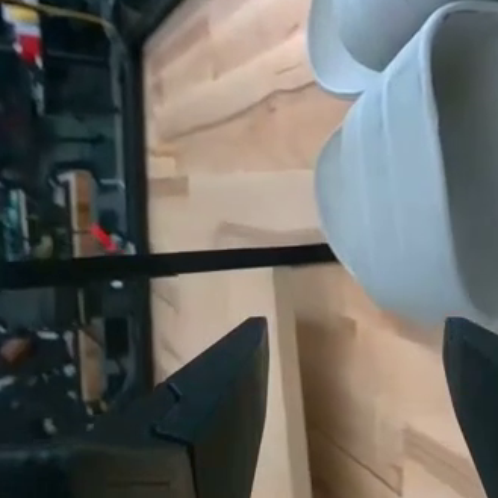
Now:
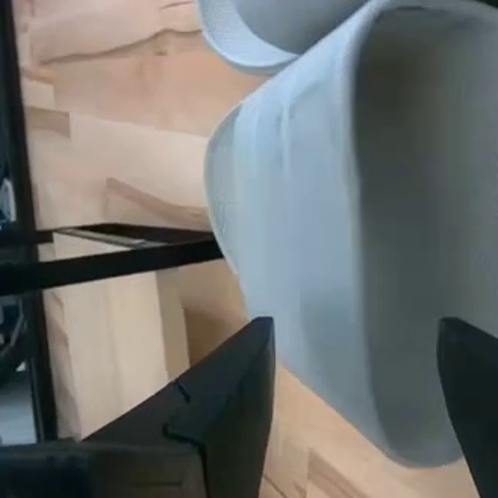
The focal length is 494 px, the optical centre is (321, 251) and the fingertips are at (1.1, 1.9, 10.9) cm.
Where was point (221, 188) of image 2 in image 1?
[330, 196]
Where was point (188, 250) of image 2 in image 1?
[301, 250]
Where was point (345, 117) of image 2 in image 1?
[430, 94]
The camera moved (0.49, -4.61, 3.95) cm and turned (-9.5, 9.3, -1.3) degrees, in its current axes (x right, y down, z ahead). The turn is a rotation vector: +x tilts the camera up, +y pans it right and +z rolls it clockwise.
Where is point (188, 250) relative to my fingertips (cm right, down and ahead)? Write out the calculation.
Match in image 1: (301, 250)
Lens distortion: small
With the camera's turn undone = (301, 250) rotated by (9.5, -9.3, 1.3) degrees = (219, 165)
Shift in y = 165 − 250 = -85 px
Pixels from centre = 165 − 251 = -86 px
Depth = (focal length × move down − pixels from centre × move ahead) / shift = (494 × (-4.61) − (-86) × 3.95) / (-85) = (-2277.34 − (-339.7)) / (-85) = -1937.64 / (-85) = 22.8 cm
Right of the camera = (x − centre x) × depth / focal length = (188 − 321) × 22.8 / 494 = -6.1 cm
Down from the camera = (y − centre y) × depth / focal length = (250 − 251) × 22.8 / 494 = 0.0 cm
From the fingertips = (right, down, depth) − fingertips = (-6.1, 0.0, 22.8) − (1.1, 1.9, 10.9) = (-7.2, -1.9, 11.9) cm
Between the fingers? no
